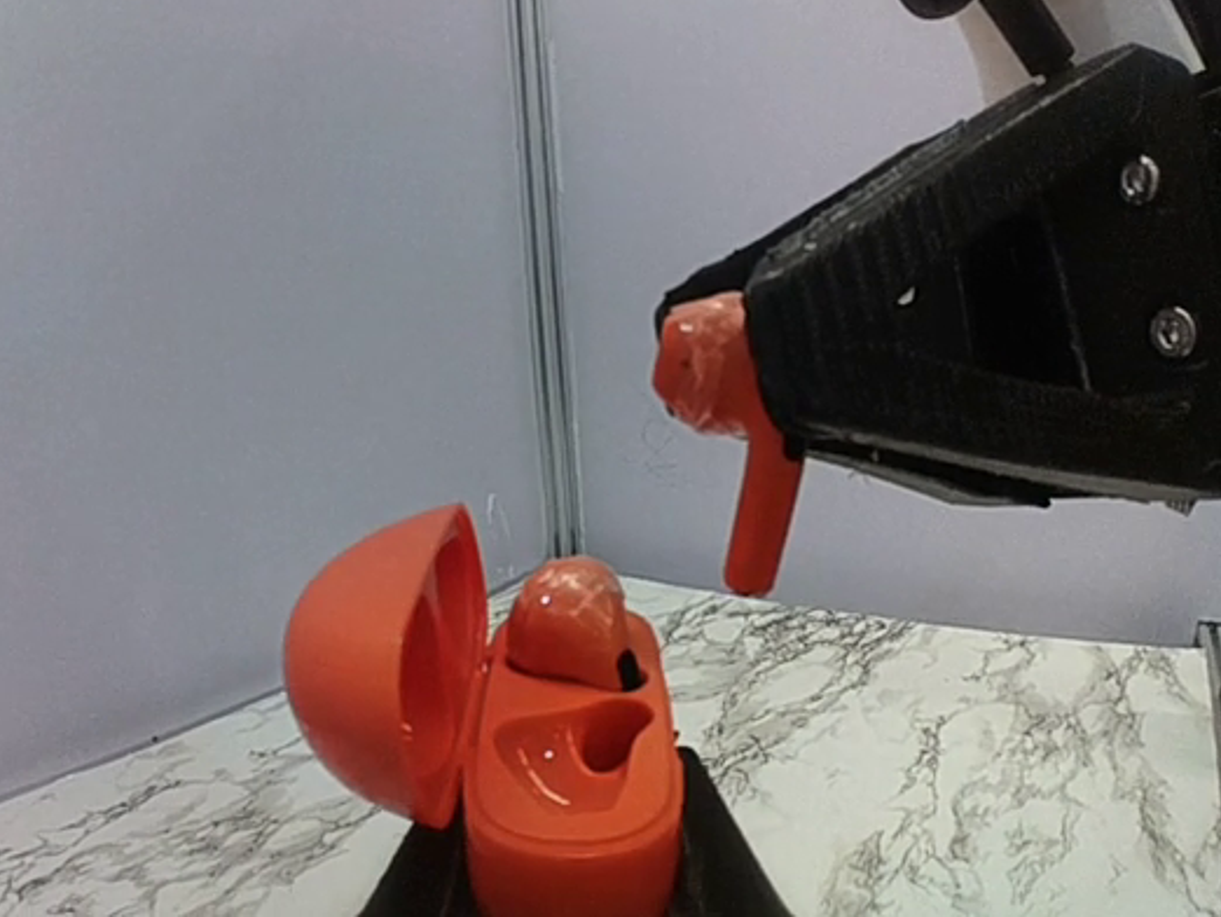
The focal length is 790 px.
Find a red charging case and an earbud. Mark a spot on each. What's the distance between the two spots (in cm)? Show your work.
Red charging case: pixel (564, 770), depth ≈ 7.0 cm
Earbud: pixel (705, 380), depth ≈ 8.2 cm
Gap across the image ≈ 4.0 cm
Depth gap = 8.2 − 7.0 = 1.2 cm
Straight-line distance = √(gap across the image² + depth gap²) = √(4.0² + 1.2²) = 4.2 cm
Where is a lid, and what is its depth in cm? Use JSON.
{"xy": [382, 653], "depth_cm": 6.3}
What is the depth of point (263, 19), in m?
0.645
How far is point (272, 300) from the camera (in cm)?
67.0
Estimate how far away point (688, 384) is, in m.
0.084
